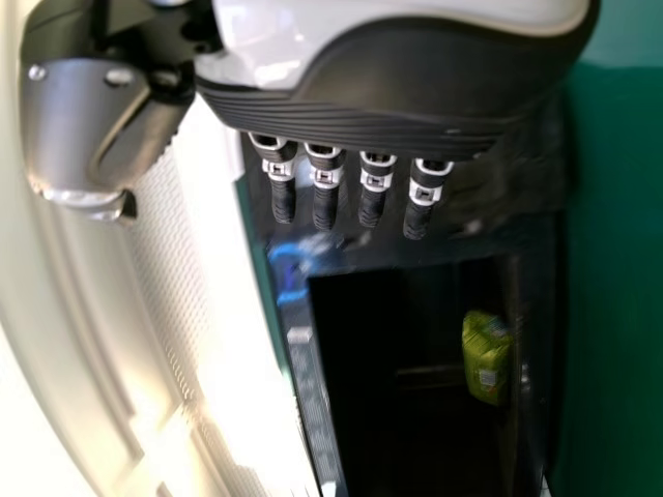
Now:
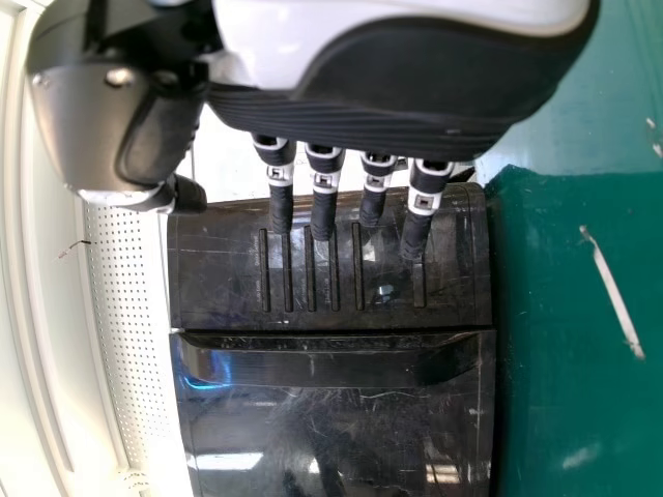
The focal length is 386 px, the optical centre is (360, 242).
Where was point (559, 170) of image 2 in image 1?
[642, 64]
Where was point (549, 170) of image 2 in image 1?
[629, 64]
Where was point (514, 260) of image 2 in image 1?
[583, 150]
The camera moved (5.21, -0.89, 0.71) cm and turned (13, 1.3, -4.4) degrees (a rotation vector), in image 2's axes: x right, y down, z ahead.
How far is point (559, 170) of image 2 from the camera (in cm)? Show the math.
Same point in image 1: (642, 64)
Lens distortion: too large to triangulate
Depth by eye ~ 16.4 cm
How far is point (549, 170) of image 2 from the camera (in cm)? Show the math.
Same point in image 1: (629, 64)
Lens distortion: too large to triangulate
Depth by eye ~ 17.6 cm
